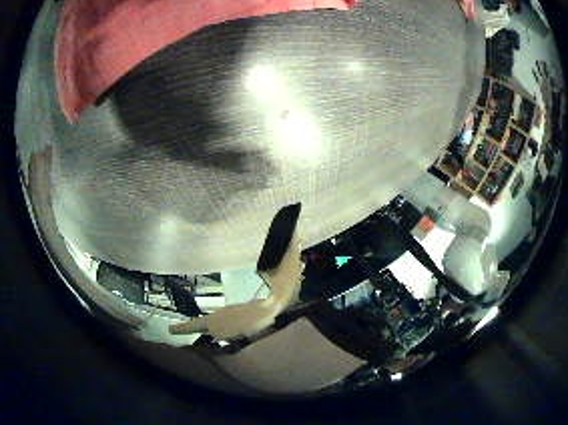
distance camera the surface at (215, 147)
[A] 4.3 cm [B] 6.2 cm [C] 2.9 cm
B
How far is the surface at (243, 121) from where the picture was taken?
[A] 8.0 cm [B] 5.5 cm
B
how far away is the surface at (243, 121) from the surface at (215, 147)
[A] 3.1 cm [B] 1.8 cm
B
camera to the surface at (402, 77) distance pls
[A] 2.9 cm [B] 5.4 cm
B
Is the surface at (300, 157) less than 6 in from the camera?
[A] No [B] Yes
B
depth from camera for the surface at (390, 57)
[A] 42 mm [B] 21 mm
A
